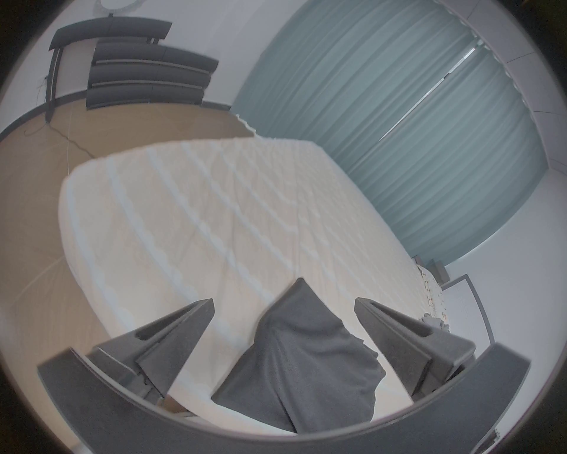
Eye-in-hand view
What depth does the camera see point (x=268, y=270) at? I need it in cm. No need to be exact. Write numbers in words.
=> twenty-four centimetres
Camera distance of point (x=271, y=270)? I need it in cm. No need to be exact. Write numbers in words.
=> twenty-four centimetres
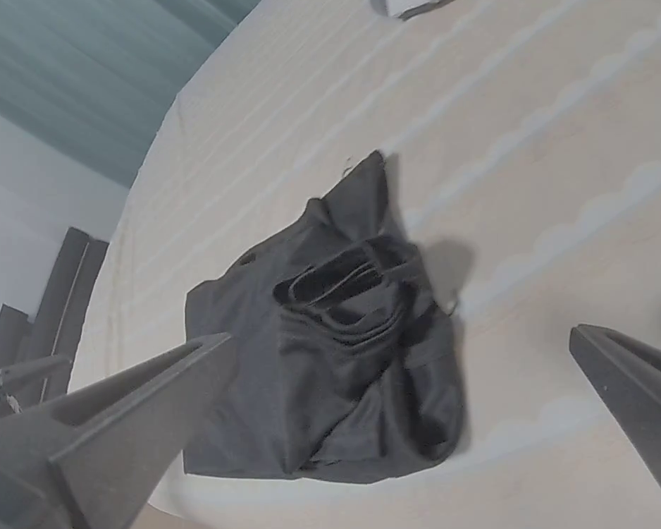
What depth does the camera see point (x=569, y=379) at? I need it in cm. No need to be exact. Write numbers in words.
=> fifteen centimetres
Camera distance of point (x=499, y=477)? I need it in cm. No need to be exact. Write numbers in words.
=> sixteen centimetres
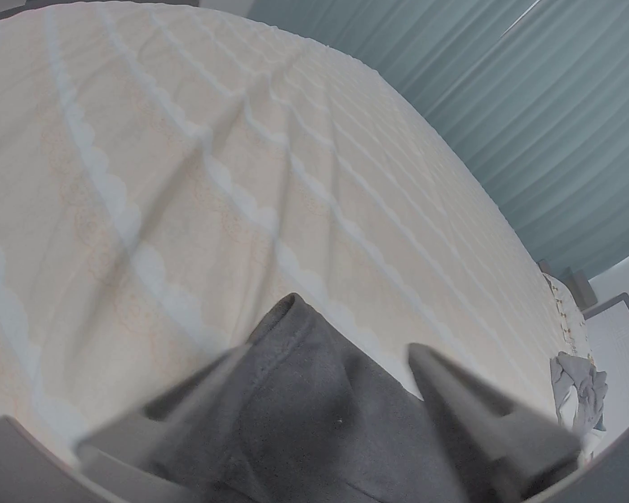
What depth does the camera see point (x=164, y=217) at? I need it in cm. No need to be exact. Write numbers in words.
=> twelve centimetres
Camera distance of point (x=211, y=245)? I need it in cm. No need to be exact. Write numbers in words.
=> thirteen centimetres
